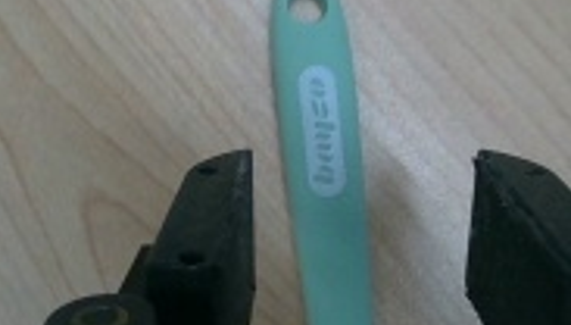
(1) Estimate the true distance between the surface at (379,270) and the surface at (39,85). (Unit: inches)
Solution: 3.0in
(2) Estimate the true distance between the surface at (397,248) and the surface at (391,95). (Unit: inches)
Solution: 1.2in
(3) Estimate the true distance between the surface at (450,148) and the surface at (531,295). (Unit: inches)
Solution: 2.3in
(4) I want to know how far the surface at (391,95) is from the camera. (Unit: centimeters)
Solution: 13.5cm
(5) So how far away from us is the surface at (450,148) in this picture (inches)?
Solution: 5.3in
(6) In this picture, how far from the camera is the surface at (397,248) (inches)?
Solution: 5.3in
